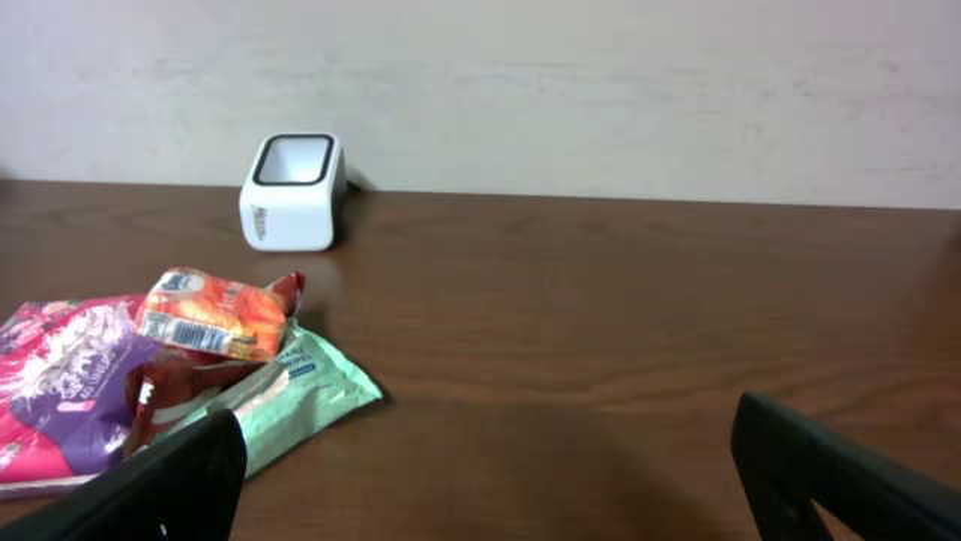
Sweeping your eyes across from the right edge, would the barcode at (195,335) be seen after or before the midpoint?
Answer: After
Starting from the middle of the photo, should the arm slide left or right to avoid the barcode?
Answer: Right
